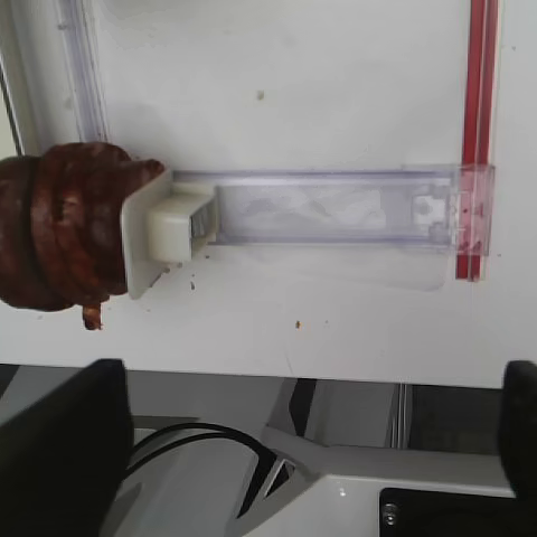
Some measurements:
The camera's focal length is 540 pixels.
Q1. What two moves in the plane at right angles to the fingers would put the TCP in line with the red strip? Report lengths in millimetres. Use a full sentence.
A1. To point right at the red strip, I need to shift 66 mm to the right and 35 mm up.

Q2. How far does the camera sit from the red strip? Report lengths in millimetres. Use a full sentence.
A2. The distance from the camera to the red strip comes out to 221 mm.

